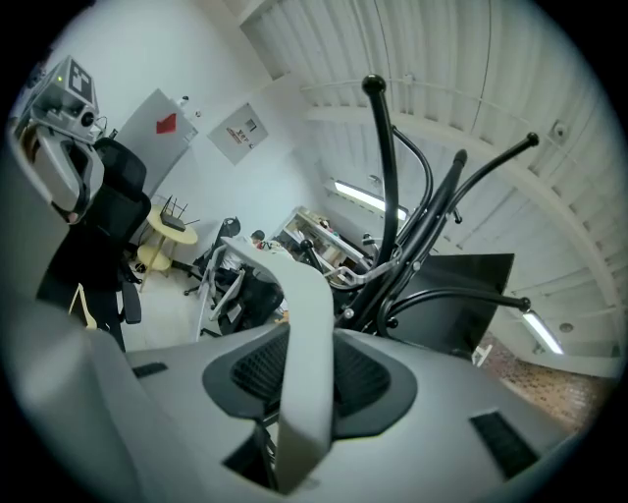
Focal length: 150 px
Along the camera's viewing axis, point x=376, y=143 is 155 cm out.
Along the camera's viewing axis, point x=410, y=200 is 191 cm out.
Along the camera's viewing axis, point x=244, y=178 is 173 cm out.
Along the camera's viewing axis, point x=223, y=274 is 165 cm out.
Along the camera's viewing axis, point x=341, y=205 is 325 cm out.
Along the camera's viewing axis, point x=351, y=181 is 263 cm out.
